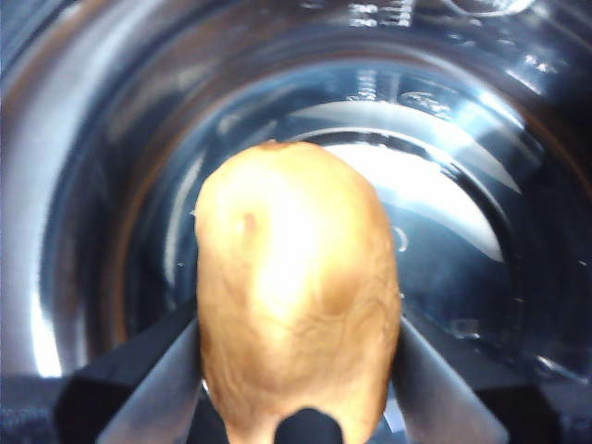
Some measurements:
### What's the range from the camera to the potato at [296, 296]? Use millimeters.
78 mm

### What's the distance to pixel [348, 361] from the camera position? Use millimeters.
85 mm

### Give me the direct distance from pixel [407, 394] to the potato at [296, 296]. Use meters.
0.035 m

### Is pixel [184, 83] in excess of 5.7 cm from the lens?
yes

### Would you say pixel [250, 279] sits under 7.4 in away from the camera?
yes

